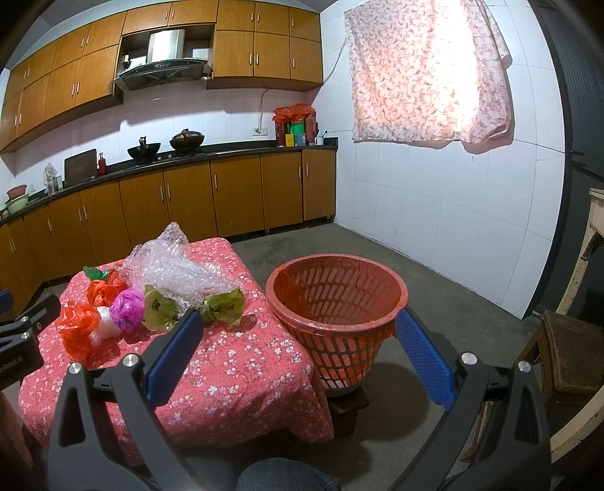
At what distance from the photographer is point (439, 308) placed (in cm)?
104.7

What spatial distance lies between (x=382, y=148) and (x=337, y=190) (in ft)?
2.325

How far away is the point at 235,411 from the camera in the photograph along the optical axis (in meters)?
0.219

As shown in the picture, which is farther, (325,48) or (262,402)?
(325,48)

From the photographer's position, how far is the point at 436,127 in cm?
109.1

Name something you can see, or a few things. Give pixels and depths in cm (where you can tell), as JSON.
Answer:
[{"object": "purple bag", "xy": [128, 306], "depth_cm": 27.6}, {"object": "wooden stool", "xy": [566, 355]}, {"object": "basket", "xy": [336, 302], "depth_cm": 59.0}, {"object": "green bag", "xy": [162, 314], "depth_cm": 29.3}, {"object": "low dark block", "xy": [347, 404], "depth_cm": 44.5}]

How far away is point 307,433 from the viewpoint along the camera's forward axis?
0.282m

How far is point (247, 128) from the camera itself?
213.9 centimetres

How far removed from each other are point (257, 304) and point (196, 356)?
0.473 ft

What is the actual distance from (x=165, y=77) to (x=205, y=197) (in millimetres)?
1255

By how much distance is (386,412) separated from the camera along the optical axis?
0.557m

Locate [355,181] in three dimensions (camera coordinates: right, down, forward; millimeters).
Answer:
(481, -564, 1943)

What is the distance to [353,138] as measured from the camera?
1.813 m

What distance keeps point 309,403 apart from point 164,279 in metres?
0.269

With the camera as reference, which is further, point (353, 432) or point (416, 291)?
point (416, 291)

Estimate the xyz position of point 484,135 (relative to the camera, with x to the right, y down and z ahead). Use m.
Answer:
(0.962, -0.579, 0.818)

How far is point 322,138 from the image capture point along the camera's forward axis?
2.146 m

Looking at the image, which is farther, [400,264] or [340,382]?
[400,264]
